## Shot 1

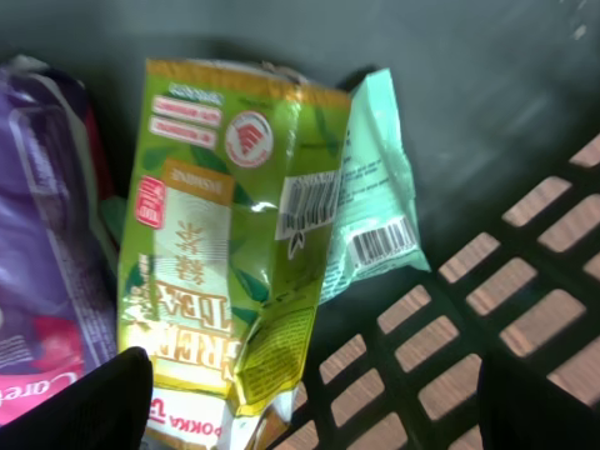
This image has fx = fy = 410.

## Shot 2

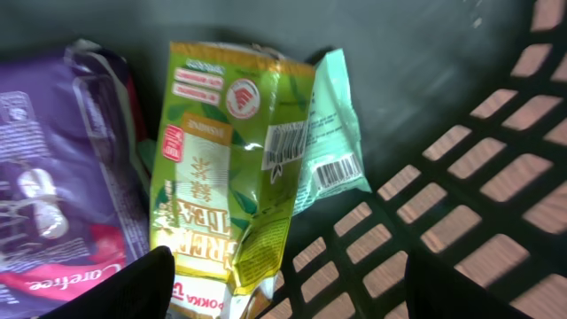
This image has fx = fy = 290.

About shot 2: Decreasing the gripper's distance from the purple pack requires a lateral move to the left.
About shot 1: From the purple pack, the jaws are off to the right as seen in the photo.
